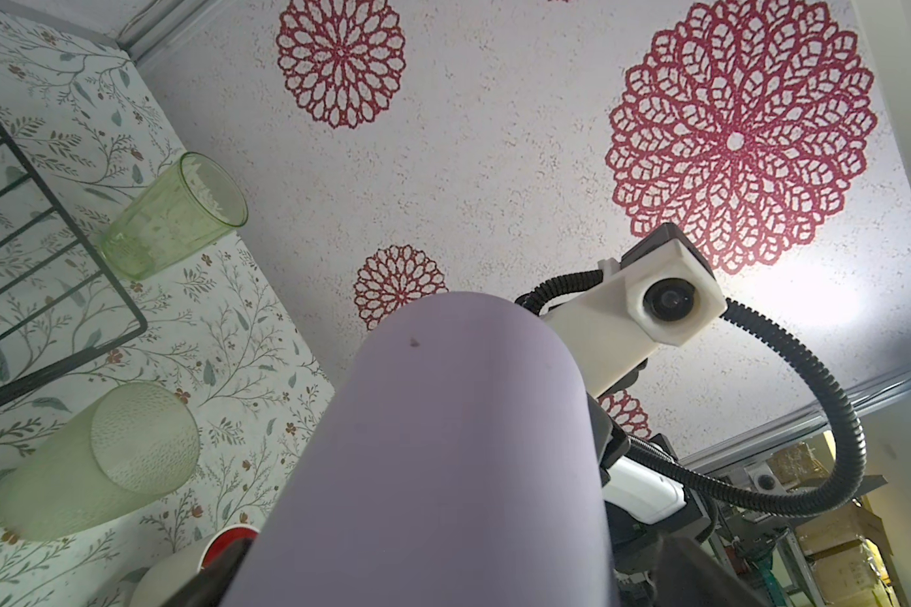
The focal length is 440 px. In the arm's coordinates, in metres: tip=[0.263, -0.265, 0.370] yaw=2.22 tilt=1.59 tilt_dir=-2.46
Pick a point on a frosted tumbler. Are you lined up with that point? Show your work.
Frosted tumbler: pixel (119, 458)
Going straight down, the gripper lands at: (463, 562)
Error right in the image: about -0.016 m
Error up in the image: about 0.161 m
Image right, in the arm's axes = (cos(yaw), sin(yaw)) = (cos(2.22), sin(2.22)) = (-0.605, 0.797)
Image up, in the arm's axes = (-sin(yaw), cos(yaw)) = (-0.797, -0.605)
Move = error right * image right + error up * image up = -0.016 * (-0.605, 0.797) + 0.161 * (-0.797, -0.605) = (-0.119, -0.110) m
New position = tip + move = (0.263, -0.265) + (-0.119, -0.110) = (0.144, -0.375) m
Length of the move = sqrt((-0.119)^2 + (-0.110)^2) = 0.162 m
Lined up (within 0.02 m)? 0.162 >= 0.02, so no
